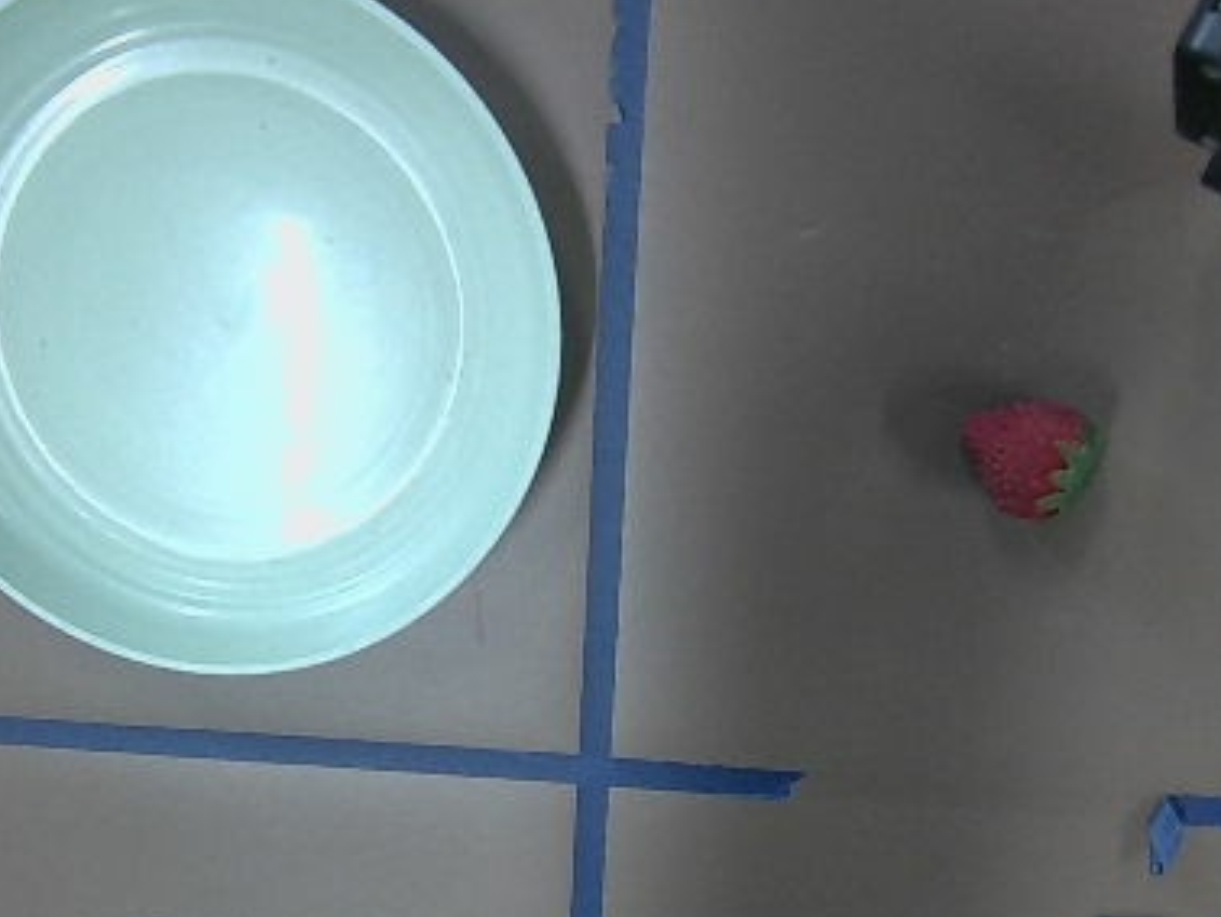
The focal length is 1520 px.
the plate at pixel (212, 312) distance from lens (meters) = 0.425
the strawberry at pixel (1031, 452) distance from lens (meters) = 0.391
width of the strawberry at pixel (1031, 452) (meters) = 0.034
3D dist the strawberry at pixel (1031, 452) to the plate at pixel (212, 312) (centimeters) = 22.5
